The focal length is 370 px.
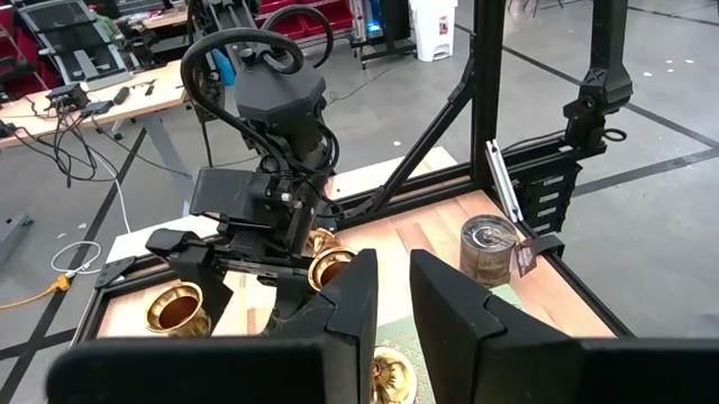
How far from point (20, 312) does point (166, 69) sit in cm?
151.0

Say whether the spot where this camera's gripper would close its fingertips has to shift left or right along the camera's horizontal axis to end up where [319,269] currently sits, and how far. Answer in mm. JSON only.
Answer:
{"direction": "left", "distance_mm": 36}

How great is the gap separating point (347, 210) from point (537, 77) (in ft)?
9.749

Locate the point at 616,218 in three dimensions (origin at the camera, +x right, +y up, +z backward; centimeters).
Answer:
(126.0, -6.5, -178.9)

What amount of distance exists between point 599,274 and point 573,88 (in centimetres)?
185.7

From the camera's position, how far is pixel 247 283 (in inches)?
24.85

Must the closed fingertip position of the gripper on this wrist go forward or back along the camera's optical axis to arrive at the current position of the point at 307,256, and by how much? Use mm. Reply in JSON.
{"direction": "forward", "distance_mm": 179}

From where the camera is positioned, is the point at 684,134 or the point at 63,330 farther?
the point at 684,134

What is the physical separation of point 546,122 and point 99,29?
143.63 inches

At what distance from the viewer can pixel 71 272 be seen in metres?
2.060

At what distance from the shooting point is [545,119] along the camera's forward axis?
2.533m

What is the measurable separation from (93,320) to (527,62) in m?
3.705

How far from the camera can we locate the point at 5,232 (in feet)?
7.784

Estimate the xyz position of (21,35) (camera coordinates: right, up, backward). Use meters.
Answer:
(-3.072, 1.534, -3.257)

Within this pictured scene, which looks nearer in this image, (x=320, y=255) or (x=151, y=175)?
(x=320, y=255)

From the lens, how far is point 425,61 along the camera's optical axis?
12.567 feet

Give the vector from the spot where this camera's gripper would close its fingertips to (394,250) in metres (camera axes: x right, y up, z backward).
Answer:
(0.047, -0.061, -0.532)

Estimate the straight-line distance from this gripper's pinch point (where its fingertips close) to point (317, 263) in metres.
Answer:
0.117

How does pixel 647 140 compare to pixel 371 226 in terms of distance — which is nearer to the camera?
pixel 371 226

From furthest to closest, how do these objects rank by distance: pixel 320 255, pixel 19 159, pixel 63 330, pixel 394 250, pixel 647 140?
pixel 19 159 → pixel 647 140 → pixel 63 330 → pixel 394 250 → pixel 320 255

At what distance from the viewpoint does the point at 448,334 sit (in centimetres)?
7.3

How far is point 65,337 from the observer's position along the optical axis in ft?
5.612

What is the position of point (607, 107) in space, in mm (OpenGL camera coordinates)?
(440, 177, -647)

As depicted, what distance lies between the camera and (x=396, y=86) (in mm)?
3414

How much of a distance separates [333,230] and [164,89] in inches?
61.65

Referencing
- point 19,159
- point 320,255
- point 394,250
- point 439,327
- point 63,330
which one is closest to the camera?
point 439,327

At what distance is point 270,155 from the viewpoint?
299mm
